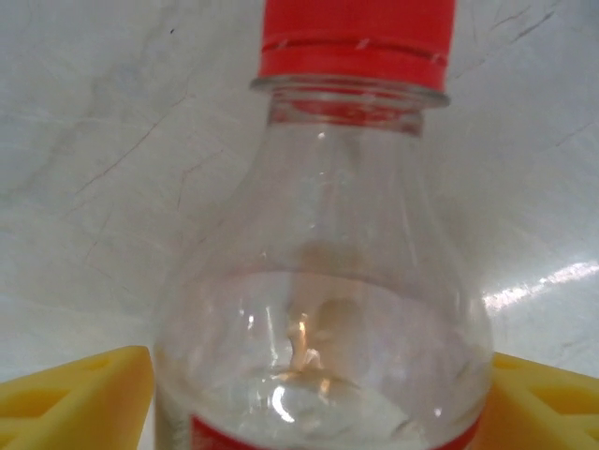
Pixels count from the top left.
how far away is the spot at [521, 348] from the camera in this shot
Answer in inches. About 4.1 in
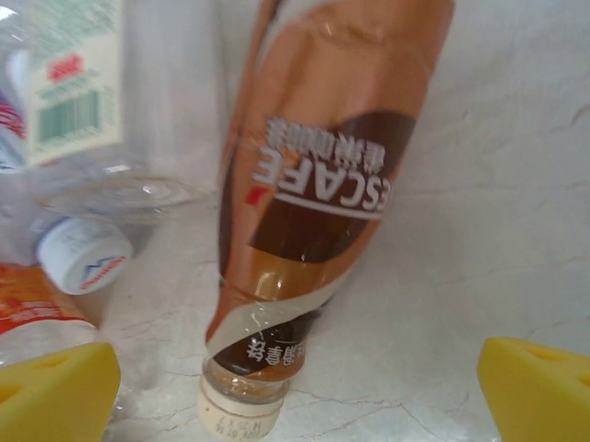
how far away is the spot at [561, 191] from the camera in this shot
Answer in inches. About 4.9 in
